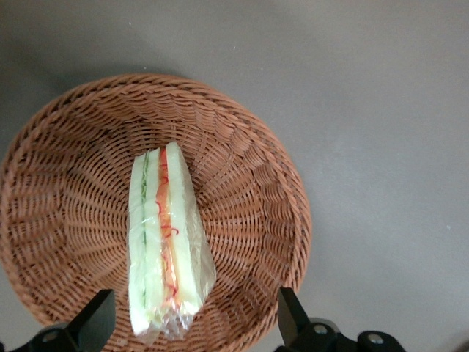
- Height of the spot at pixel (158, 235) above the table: 9.8 cm.
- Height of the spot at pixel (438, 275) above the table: 0.0 cm.
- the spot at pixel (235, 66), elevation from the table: 0.0 cm.
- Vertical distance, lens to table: 29.9 cm.
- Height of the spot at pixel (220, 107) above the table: 6.0 cm.
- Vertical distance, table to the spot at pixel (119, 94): 5.3 cm.
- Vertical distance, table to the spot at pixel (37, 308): 5.4 cm.
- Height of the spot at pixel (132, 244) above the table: 9.6 cm.
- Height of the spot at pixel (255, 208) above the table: 1.7 cm.
